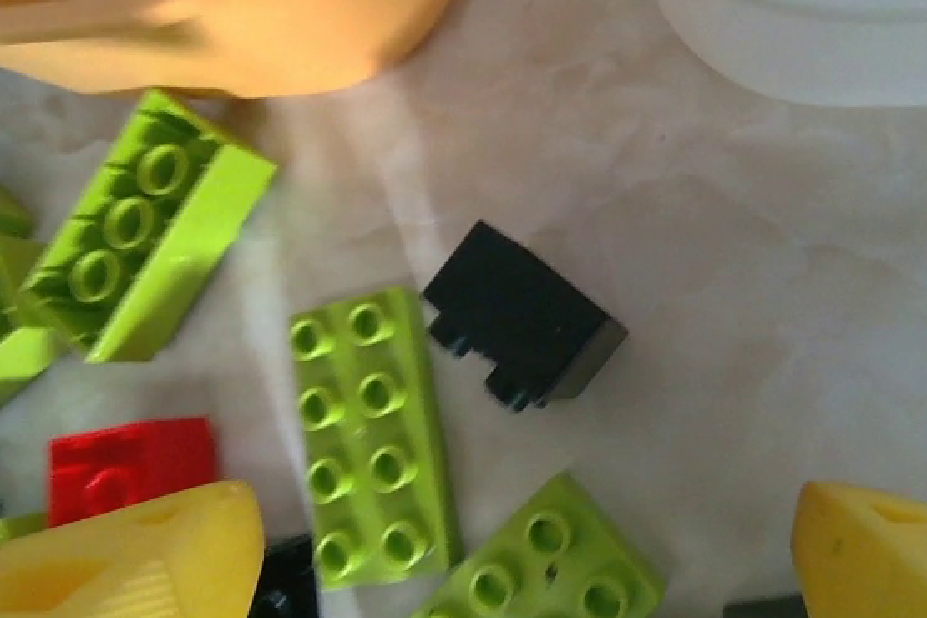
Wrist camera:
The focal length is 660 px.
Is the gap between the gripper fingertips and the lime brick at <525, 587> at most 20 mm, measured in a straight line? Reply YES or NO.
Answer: NO
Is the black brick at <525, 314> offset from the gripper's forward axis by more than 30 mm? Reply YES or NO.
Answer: NO
